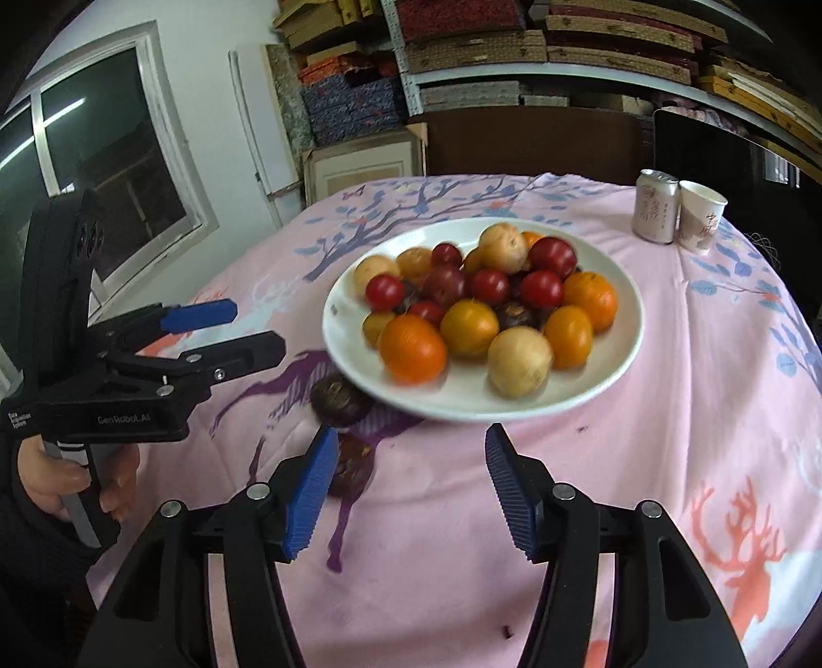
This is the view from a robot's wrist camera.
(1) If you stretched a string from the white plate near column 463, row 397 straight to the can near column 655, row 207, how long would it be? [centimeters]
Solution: Just about 35.3 centimeters.
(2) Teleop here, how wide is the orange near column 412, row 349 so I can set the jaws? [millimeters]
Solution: Close to 39 millimeters.
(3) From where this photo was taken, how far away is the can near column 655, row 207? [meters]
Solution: Its depth is about 0.280 meters.
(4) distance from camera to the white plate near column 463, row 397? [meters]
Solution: Estimated at 0.200 meters.
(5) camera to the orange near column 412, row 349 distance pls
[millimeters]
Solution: Depth: 189 millimeters.
